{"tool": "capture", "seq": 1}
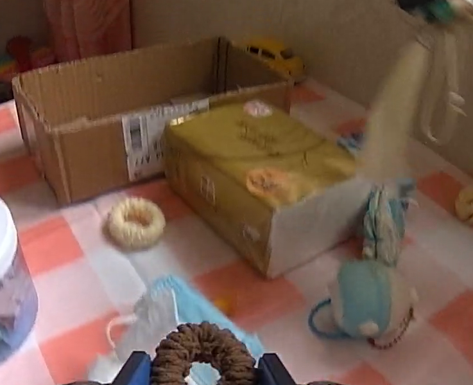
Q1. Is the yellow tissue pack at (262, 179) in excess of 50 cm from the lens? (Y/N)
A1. N.

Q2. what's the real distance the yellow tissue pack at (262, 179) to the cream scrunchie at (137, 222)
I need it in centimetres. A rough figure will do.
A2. 11

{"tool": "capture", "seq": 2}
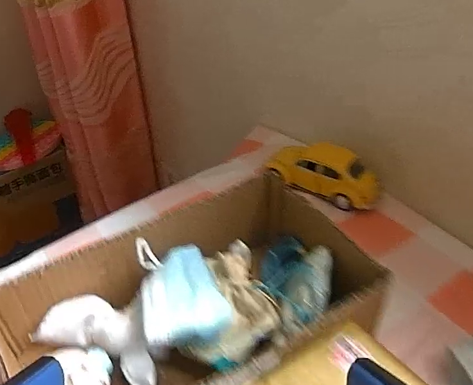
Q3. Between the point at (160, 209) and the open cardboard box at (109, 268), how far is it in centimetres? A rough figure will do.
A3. 14

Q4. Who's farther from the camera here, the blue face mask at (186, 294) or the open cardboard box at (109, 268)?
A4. open cardboard box

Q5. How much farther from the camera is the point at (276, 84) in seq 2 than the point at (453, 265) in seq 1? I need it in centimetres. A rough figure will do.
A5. 21

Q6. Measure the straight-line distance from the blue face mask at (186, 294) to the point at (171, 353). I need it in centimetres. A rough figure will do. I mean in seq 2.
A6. 6

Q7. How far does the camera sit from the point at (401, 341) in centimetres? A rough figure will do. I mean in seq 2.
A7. 31

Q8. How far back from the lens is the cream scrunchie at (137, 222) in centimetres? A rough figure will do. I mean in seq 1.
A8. 35

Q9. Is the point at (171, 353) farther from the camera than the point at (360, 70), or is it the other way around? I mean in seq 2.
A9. point at (360, 70)

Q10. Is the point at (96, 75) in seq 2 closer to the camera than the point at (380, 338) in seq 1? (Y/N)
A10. N.

